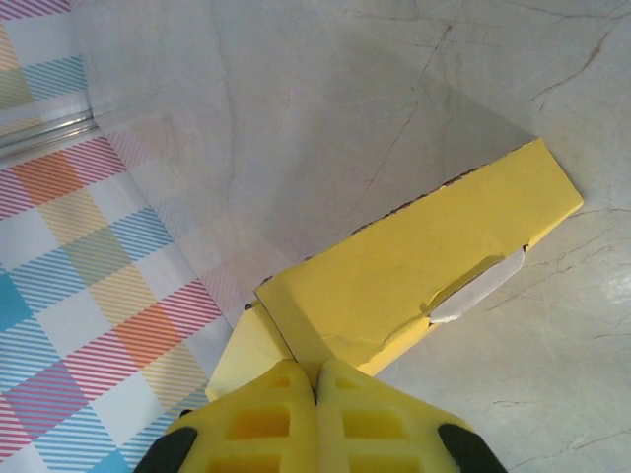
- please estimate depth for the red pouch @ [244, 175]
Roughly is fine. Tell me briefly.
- The camera can't see the red pouch from here.
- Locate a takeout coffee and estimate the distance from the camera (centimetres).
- I'd need a view that shows the takeout coffee, and this one doesn't.
